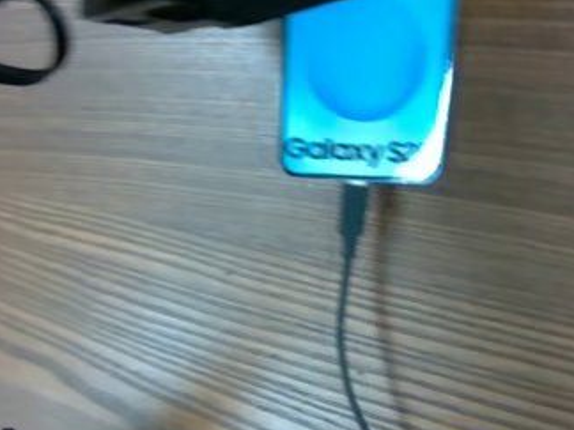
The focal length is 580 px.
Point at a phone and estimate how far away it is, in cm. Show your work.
Pixel: (369, 45)
Edge pixels: (285, 52), (453, 63)
Span in pixels = √((453 - 285)² + (63 - 52)²) = 168 px
Physical span ≈ 7.1 cm
Distance = focal length × physical span / span in pixels = 580 × 7.1 / 168 = 24.5 cm
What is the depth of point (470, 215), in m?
0.255
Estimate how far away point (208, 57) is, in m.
0.295
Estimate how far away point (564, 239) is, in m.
0.241
